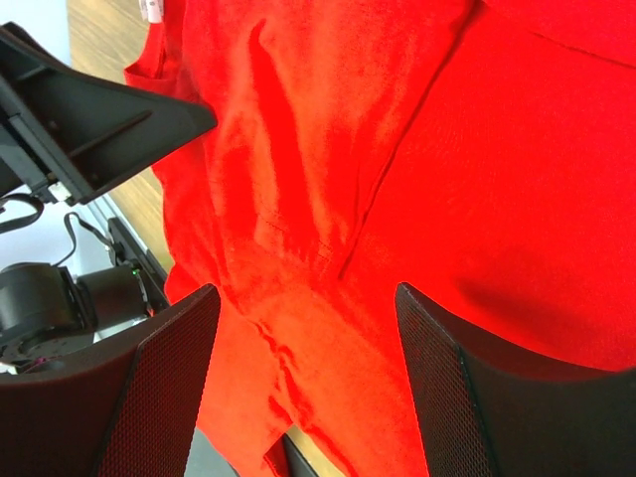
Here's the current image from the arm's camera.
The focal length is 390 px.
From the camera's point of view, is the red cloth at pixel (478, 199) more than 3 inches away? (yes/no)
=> yes
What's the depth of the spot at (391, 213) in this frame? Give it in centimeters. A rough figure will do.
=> 18 centimeters, roughly.
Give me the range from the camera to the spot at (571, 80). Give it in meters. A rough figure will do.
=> That's 0.12 meters.
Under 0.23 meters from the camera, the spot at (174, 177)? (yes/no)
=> no
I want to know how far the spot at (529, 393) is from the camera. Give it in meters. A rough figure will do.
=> Around 0.06 meters.
